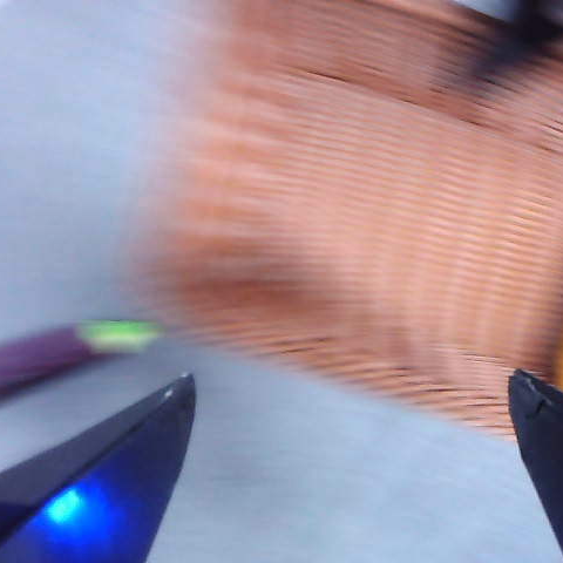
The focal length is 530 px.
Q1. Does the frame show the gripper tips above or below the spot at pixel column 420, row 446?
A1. Above

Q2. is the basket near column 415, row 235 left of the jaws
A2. Nope

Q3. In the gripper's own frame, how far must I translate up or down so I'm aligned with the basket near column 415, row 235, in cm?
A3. down 2.1

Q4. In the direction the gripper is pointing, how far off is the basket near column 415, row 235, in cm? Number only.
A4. 22.1

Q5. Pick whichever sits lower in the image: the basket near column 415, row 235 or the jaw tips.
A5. The jaw tips

